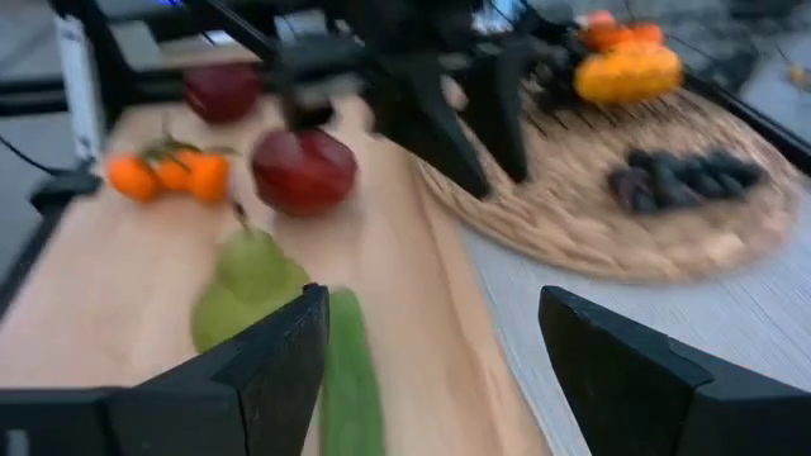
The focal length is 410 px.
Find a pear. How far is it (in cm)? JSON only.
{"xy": [257, 283], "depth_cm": 23.0}
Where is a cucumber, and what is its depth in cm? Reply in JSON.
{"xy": [352, 437], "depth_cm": 21.8}
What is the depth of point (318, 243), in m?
0.353
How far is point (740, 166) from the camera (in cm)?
34.9
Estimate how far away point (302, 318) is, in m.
0.083
